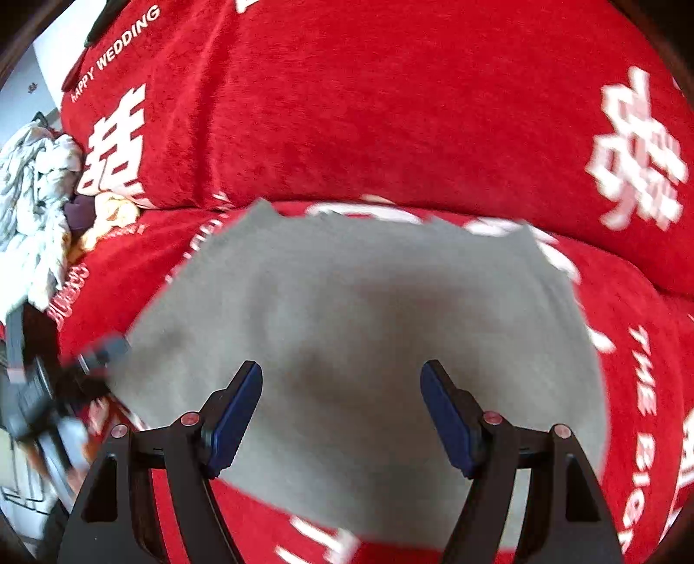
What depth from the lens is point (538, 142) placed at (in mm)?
167

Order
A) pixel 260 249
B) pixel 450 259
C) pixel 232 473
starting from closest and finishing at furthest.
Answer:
pixel 232 473
pixel 450 259
pixel 260 249

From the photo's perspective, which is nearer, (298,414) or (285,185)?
(298,414)

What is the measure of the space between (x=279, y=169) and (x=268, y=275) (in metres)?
0.145

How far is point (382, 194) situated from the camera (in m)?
0.298

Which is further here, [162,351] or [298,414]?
[162,351]

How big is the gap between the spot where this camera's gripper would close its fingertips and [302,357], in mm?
74

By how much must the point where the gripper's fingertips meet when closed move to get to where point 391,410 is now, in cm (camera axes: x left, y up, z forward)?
(-3.2, -3.8, 3.2)

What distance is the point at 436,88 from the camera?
0.575 feet

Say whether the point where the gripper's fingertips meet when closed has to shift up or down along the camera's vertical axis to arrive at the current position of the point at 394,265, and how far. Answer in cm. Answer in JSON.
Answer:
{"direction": "up", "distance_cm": 6.5}

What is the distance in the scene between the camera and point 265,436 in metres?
0.160

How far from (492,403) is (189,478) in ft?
0.572

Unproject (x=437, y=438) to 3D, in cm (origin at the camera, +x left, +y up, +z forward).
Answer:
(-6.1, -8.9, 14.3)

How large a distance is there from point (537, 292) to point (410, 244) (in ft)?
0.443

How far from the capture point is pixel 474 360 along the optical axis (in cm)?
17.1

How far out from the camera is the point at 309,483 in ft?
0.460

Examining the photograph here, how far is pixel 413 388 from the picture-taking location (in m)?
0.167

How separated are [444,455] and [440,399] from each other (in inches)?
3.21

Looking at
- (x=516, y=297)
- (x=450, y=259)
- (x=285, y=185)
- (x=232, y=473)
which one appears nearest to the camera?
(x=232, y=473)

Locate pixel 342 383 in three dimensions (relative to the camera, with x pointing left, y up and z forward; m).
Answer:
(-0.001, -0.060, 0.179)

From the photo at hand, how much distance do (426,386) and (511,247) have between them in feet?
0.681

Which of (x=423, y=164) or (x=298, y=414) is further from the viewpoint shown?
(x=423, y=164)

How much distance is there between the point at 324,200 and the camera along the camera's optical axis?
34.2 centimetres

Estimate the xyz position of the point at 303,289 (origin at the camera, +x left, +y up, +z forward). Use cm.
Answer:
(3.3, 0.7, 24.2)

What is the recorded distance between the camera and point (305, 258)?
0.268 meters

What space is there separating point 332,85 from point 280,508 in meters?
0.356

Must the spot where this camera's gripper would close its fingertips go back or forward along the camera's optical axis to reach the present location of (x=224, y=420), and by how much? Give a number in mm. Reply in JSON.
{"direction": "back", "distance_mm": 55}
